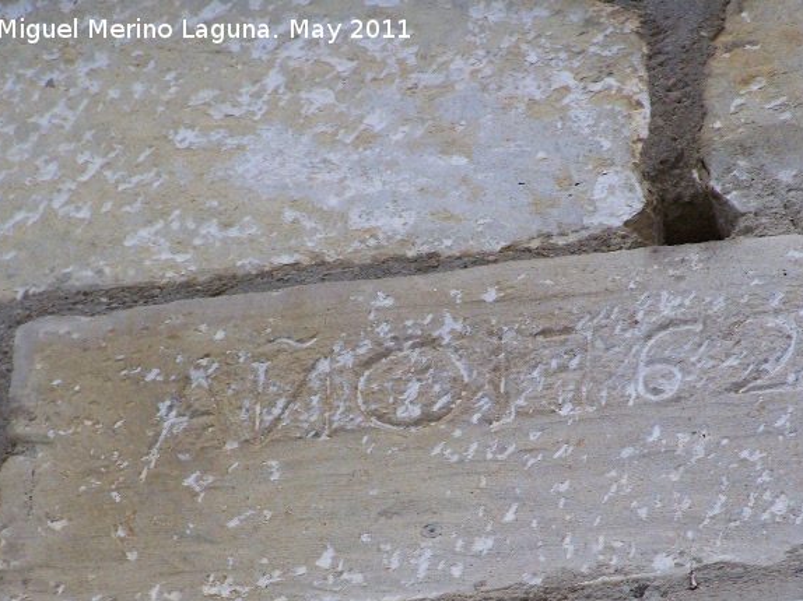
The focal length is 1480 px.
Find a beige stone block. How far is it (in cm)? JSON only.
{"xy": [444, 432], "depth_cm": 94.7}
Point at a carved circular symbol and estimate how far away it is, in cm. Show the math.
Pixel: (411, 387)
Opposite edges: (360, 400), (466, 372)
Size in the image = √((466 − 360)² + (400 − 372)²) = 110 px
Actual size ≈ 7.1 cm
Distance = focal length × actual size / size in the image = 1480 × 7.1 / 110 = 95.5 cm
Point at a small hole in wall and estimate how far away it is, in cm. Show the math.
Pixel: (697, 215)
Opposite edges: (662, 229), (730, 204)
Size in the image = √((730 − 662)² + (229 − 204)²) = 72 px
Actual size ≈ 4.8 cm
Distance = focal length × actual size / size in the image = 1480 × 4.8 / 72 = 98.7 cm
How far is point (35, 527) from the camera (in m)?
0.98
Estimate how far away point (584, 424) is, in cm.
93.7
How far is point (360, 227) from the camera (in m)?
0.99
